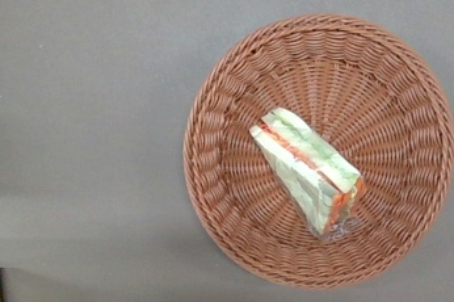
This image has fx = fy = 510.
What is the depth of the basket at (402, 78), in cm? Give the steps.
True size ≈ 29.2 cm
Opposite edges: (318, 15), (318, 288)
Size in pixels = 288 - 15 = 273 px
Distance = focal length × true size / size in pixels = 510 × 29.2 / 273 = 54.5 cm
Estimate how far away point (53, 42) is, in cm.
57.5
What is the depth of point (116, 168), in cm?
60.6
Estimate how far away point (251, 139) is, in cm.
59.0
